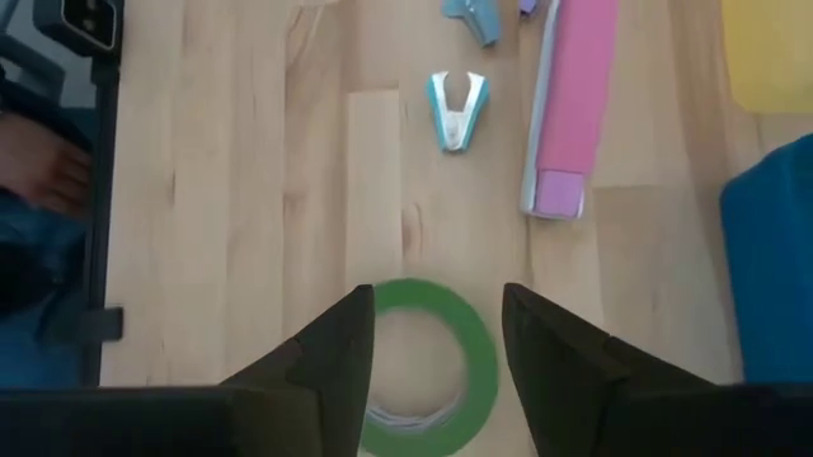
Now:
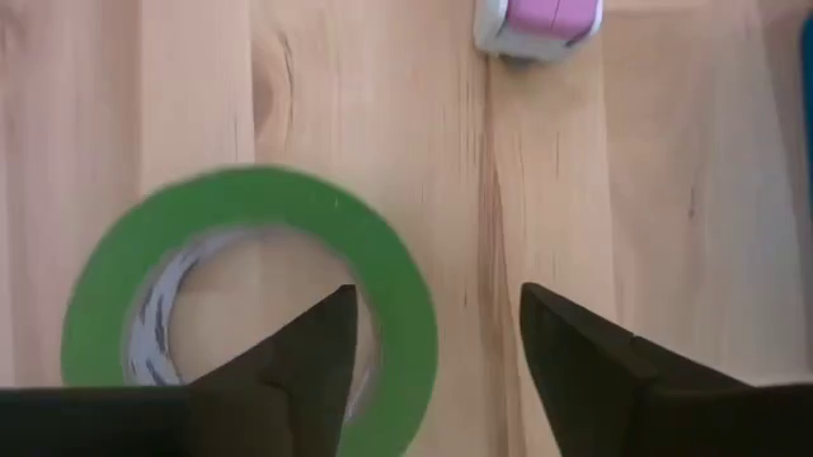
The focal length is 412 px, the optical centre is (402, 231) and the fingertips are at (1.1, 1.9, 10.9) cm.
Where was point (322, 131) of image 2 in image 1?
[437, 254]
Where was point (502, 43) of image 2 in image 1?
[535, 213]
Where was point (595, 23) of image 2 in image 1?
[578, 213]
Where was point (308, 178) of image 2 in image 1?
[432, 284]
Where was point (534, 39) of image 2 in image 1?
[549, 216]
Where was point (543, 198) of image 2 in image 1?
[560, 294]
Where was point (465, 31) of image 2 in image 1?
[514, 203]
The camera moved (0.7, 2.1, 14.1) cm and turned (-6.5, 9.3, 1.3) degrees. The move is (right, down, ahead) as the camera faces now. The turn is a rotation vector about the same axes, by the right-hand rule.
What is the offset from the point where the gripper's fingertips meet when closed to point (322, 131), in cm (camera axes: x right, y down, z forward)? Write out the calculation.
Same point in image 1: (437, 254)
Lens distortion: small
Without the rotation = (437, 254) rotated by (6.5, -9.3, -1.3) degrees = (370, 207)
Parallax in y = 207 − 131 = 76 px
Pixels from centre = 207 − 231 = -24 px
Depth = (focal length × move down − pixels from centre × move ahead) / parallax = (412 × 2.1 − (-24) × 14.1) / 76 = (865.2 − (-338.4)) / 76 = 1203.6 / 76 = 15.8 cm
Right of the camera = (x − centre x) × depth / focal length = (322 − 402) × 15.8 / 412 = -3.1 cm
Down from the camera = (y − centre y) × depth / focal length = (131 − 231) × 15.8 / 412 = -3.8 cm
From the fingertips = (right, down, depth) − fingertips = (-3.1, -3.8, 15.8) − (1.1, 1.9, 10.9) = (-4.2, -5.7, 4.9) cm
Would closing now pinch that exact spot? no
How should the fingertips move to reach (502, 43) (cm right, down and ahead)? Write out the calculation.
Same point in image 1: (535, 213)
Lens distortion: small
Without the rotation = (535, 213) rotated by (6.5, -9.3, -1.3) degrees = (464, 165)
Parallax in y = 165 − 43 = 122 px
Pixels from centre = 165 − 231 = -66 px
Depth = (focal length × move down − pixels from centre × move ahead) / parallax = (412 × 2.1 − (-66) × 14.1) / 122 = (865.2 − (-930.6)) / 122 = 1795.8 / 122 = 14.7 cm
Right of the camera = (x − centre x) × depth / focal length = (502 − 402) × 14.7 / 412 = 3.6 cm
Down from the camera = (y − centre y) × depth / focal length = (43 − 231) × 14.7 / 412 = -6.7 cm
From the fingertips = (right, down, depth) − fingertips = (3.6, -6.7, 14.7) − (1.1, 1.9, 10.9) = (2.5, -8.6, 3.8) cm
Would closing now pinch that exact spot? no
